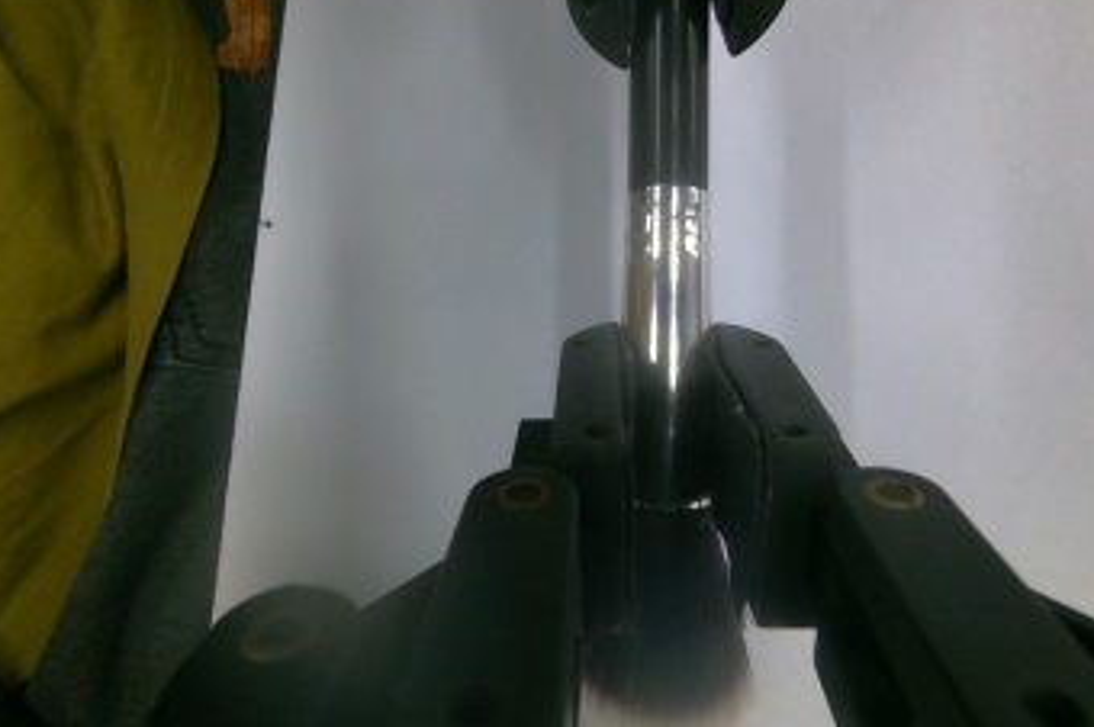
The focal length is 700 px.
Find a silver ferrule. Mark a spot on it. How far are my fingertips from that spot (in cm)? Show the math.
Where the fingertips would meet: pixel (659, 379), depth ≈ 11.2 cm
Silver ferrule: pixel (667, 220), depth ≈ 8.7 cm
Forward = object depth - fingertip depth = 8.7 - 11.2 = -2.5 cm
Right of the fingertips ≈ -0.1 cm
Down from the fingertips ≈ -2.1 cm
Straight-line distance = √(forward² + right² + down²) = √((-2.5)² + (-0.1)² + (-2.1)²) = 3.3 cm
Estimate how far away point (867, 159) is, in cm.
16.3
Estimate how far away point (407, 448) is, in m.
0.162
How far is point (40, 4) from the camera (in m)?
0.253
